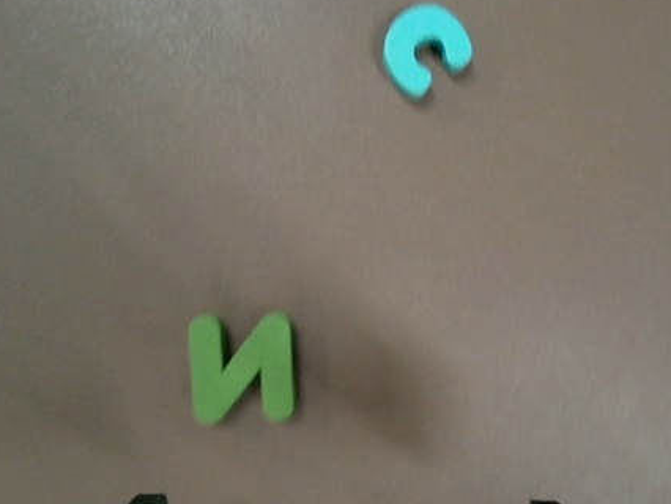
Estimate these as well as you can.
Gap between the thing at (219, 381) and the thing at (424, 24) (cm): 7 centimetres
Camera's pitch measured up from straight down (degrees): 1°
